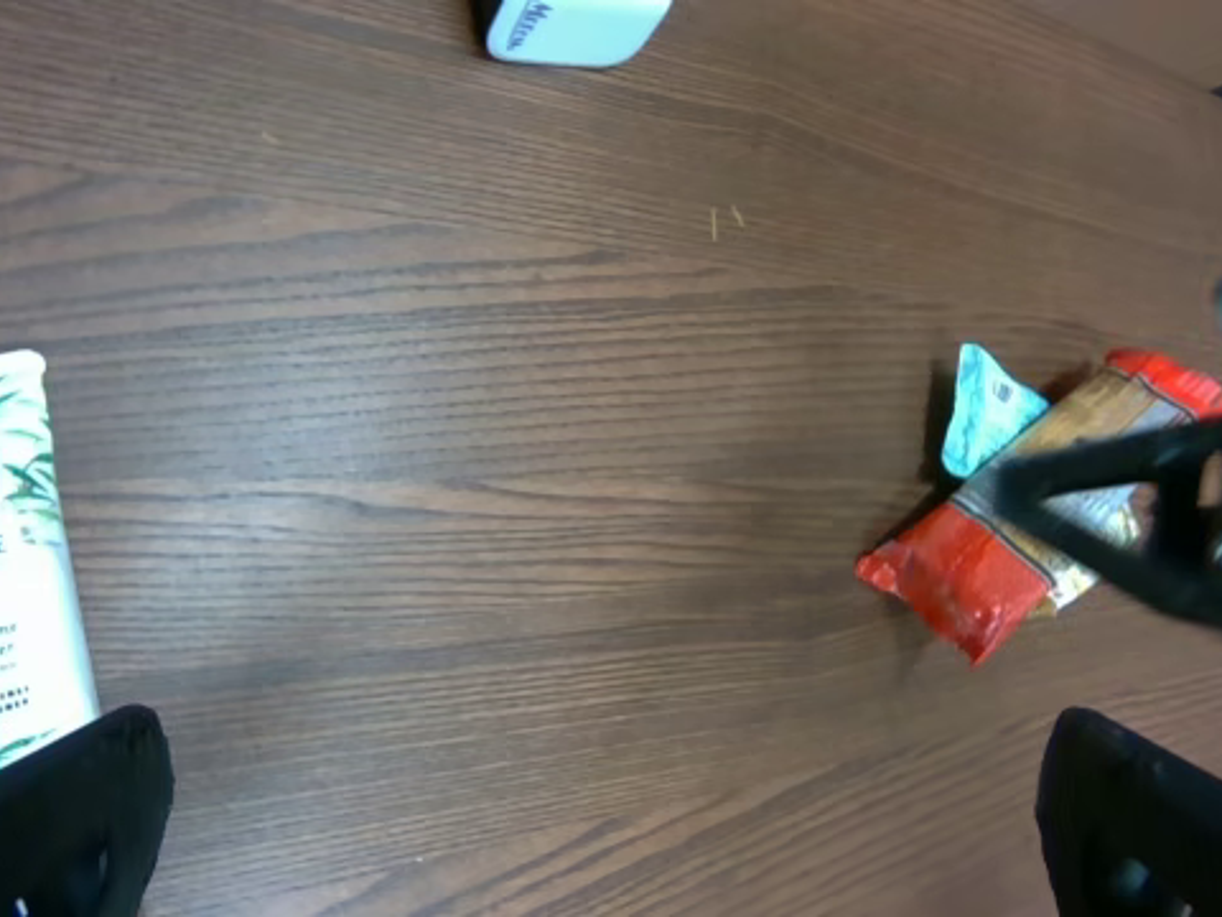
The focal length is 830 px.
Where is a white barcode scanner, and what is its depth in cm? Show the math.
Pixel: (614, 36)
Edges: (487, 34), (653, 34)
Apparent size = 653 − 487 = 166 px
True size ≈ 8.5 cm
Distance = focal length × true size ÷ apparent size = 830 × 8.5 ÷ 166 = 42.5 cm
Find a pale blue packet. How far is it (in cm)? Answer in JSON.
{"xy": [999, 406], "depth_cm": 53.8}
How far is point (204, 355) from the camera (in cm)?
33.1
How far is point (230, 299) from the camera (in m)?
0.338
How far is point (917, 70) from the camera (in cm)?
57.3
